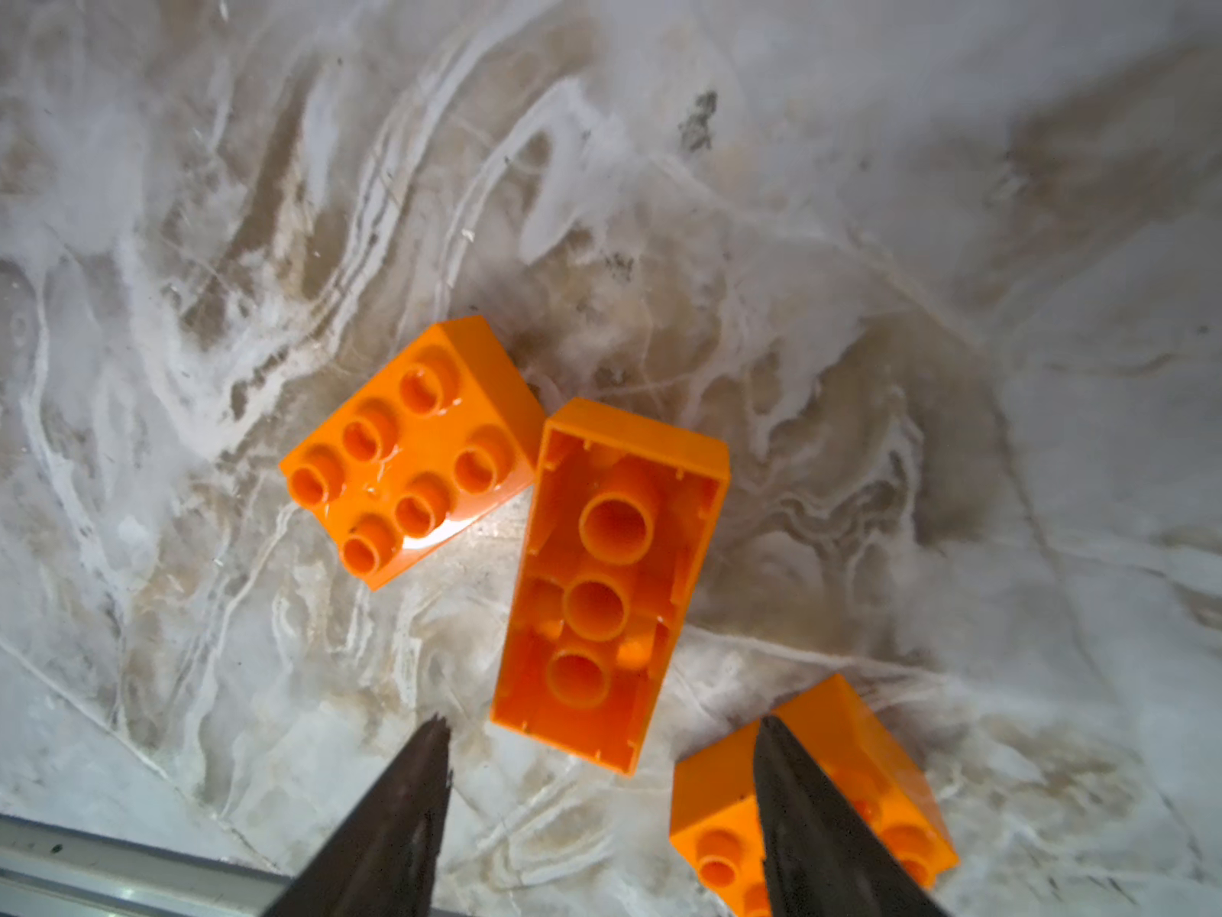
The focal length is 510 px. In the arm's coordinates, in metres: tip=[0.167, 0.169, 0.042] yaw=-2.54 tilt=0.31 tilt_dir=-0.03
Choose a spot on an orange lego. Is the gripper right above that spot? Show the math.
Orange lego: pixel (630, 475)
Going straight down, the gripper lands at: (608, 709)
Gap right in the picture ≈ 0.004 m
Gap up in the picture ≈ 0.046 m
Picture right, in the arm's axes = (cos(yaw), sin(yaw)) = (cos(-2.54), sin(-2.54)) = (-0.824, -0.566)
Picture up, in the arm's axes = (-sin(yaw), cos(yaw)) = (0.566, -0.824)
Move = gap right × picture right + gap up × picture up = 0.004 × (-0.824, -0.566) + 0.046 × (0.566, -0.824) = (0.023, -0.040) m
Target = tip + move = (0.167, 0.169) + (0.023, -0.040) = (0.190, 0.129) m
Distance to move = √(0.023² + (-0.040)²) = 0.046 m
Lined up (within 0.02 m)? 0.046 ≥ 0.02, so no
